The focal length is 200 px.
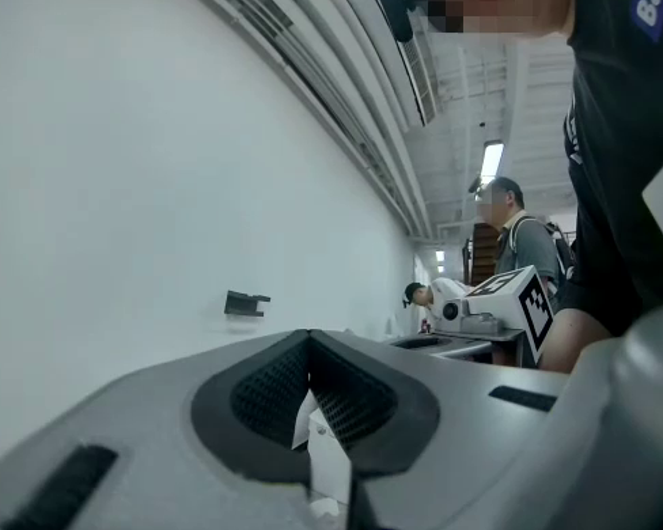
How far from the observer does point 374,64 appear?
3.381ft

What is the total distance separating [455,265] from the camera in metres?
5.199

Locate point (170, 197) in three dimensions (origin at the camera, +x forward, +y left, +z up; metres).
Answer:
(0.589, 0.589, 0.231)

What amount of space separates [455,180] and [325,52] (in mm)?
2507

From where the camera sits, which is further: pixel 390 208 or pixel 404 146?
pixel 390 208

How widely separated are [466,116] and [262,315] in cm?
221.8

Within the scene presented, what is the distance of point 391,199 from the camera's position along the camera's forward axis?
2.682 meters

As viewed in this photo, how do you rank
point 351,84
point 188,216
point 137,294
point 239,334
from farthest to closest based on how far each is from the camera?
point 351,84
point 239,334
point 188,216
point 137,294

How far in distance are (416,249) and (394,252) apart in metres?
1.772

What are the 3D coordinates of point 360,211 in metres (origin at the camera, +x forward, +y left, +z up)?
(2.098, -0.313, 0.555)

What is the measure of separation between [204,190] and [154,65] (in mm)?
603

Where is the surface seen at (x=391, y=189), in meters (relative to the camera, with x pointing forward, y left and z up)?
(2.668, -0.851, 1.013)

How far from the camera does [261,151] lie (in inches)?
37.72

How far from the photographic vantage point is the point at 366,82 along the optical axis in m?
1.103

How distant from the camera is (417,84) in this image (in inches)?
46.24

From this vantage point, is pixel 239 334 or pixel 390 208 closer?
pixel 239 334

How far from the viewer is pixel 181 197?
24.62 inches

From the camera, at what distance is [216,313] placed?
2.551 ft

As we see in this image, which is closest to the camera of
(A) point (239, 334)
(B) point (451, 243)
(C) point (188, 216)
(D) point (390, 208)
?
(C) point (188, 216)

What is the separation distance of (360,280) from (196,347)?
62.12 inches

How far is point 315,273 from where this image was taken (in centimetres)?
139.1

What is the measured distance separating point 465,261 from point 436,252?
0.769 m
